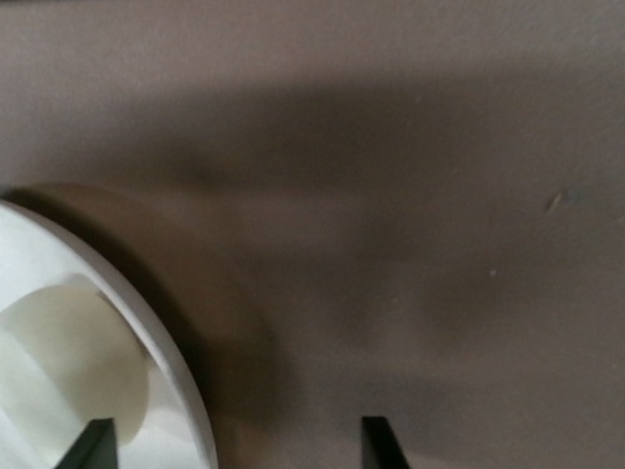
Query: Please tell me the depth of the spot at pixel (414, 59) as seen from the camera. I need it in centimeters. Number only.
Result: 13.7
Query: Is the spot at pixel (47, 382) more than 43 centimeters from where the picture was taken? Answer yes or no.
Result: no
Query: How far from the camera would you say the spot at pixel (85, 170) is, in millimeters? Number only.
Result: 187
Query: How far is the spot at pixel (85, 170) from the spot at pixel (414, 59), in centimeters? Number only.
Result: 12.3
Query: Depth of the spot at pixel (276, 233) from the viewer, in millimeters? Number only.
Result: 167
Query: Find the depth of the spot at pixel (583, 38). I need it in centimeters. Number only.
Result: 12.3
